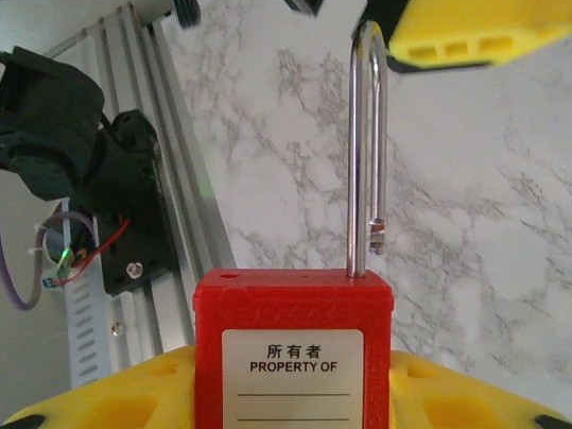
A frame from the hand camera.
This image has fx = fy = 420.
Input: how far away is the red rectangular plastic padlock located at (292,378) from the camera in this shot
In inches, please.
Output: Maybe 3.1 inches.
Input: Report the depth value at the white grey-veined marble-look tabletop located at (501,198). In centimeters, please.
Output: Close to 28.4 centimeters.
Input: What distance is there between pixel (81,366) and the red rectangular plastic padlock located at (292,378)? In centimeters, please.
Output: Looks like 33.5 centimeters.
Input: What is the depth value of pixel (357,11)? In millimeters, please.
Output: The camera is 407 millimeters from pixel (357,11).
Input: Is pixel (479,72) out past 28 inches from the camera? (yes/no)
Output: No
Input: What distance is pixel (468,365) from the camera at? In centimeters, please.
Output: Around 25.0 centimeters.
